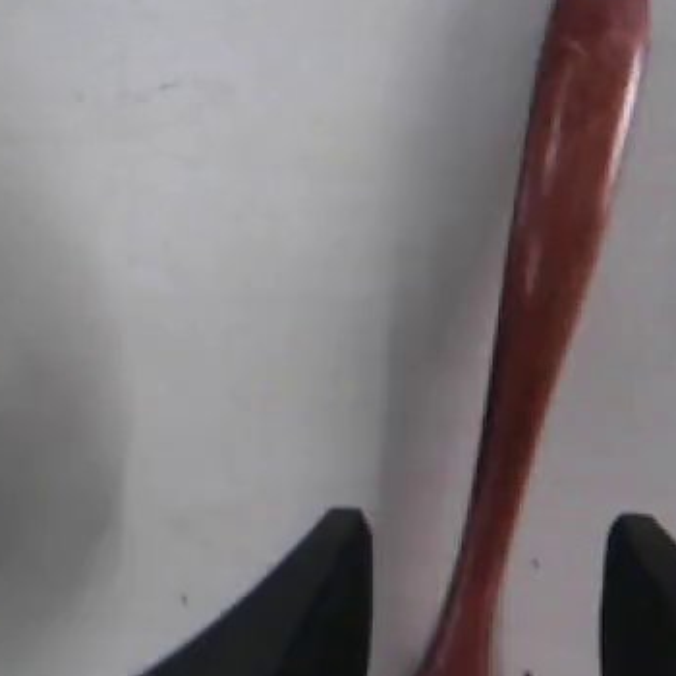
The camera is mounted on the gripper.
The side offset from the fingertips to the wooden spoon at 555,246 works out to 1.2 cm to the right.
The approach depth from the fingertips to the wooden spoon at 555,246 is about 3.8 cm.
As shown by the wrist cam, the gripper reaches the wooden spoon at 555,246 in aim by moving up.
